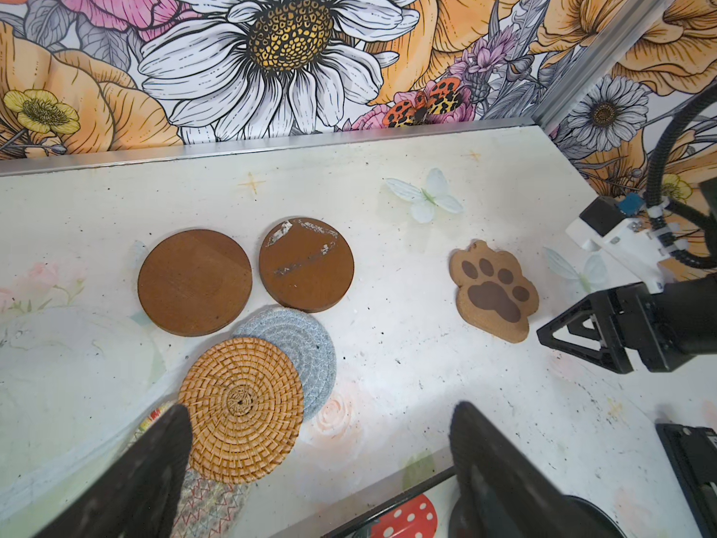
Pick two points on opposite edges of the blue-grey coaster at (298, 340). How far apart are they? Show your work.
Real size ≈ 10.5 cm
Edge pixels: (257, 309), (331, 393)
Apparent size = sqrt((331 - 257)^2 + (393 - 309)^2) = 112 px
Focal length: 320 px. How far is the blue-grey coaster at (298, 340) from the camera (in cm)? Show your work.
Depth = focal length * real size / apparent size = 320 * 10.5 / 112 = 30.0 cm
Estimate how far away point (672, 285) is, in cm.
27.6
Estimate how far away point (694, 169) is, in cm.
50.4
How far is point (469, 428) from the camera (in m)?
0.087
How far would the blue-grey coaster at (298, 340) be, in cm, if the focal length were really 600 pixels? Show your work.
Depth = focal length * real size / apparent size = 600 * 10.5 / 112 = 56.2 cm
